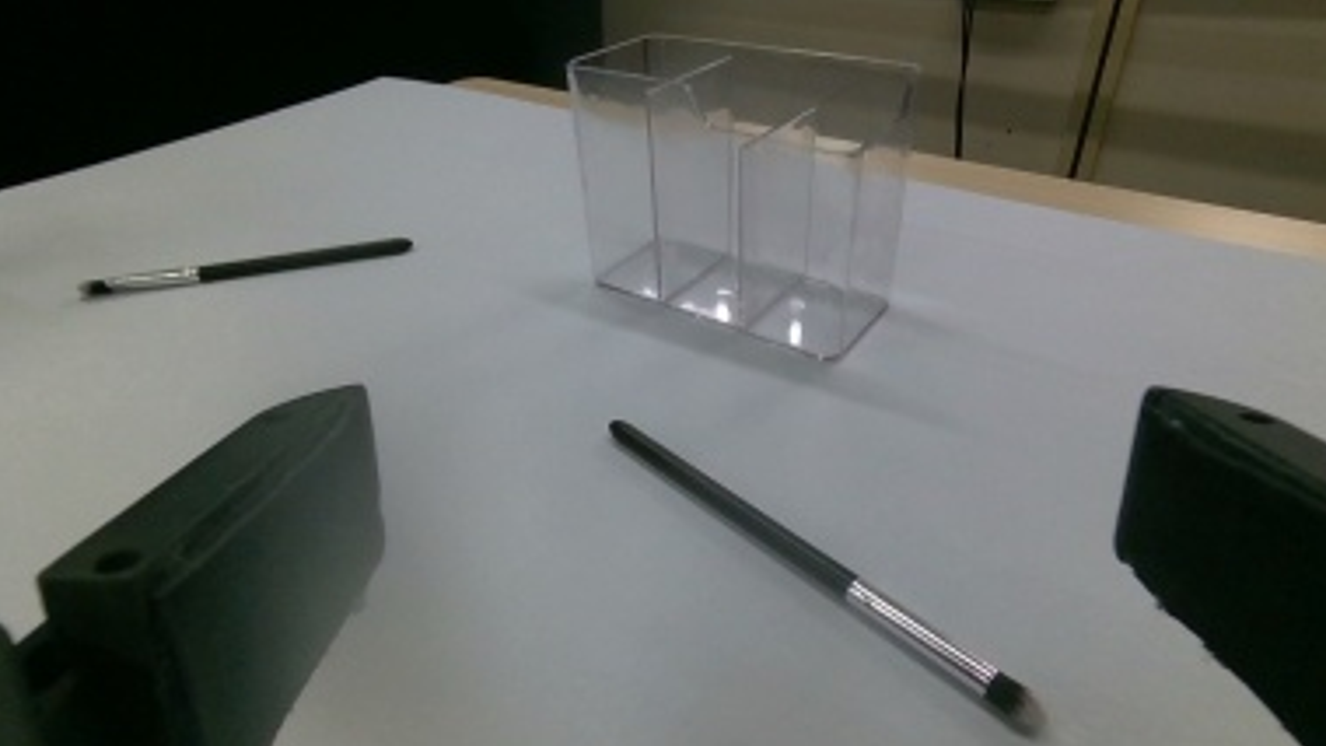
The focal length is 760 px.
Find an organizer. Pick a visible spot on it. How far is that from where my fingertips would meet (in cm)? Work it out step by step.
Where the fingertips would meet: at (737, 403), depth ≈ 11.2 cm
Organizer: at (743, 141), depth ≈ 26.9 cm
Ahead = object depth - fingertip depth = 26.9 - 11.2 = 15.7 cm
Right of the fingertips ≈ 1.5 cm
Down from the fingertips ≈ -8.3 cm
Distance = sqrt(ahead^2 + right^2 + down^2) = sqrt(15.7^2 + 1.5^2 + (-8.3)^2) = 17.8 cm
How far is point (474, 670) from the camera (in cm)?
19.4
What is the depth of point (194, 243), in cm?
41.5
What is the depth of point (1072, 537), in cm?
22.1
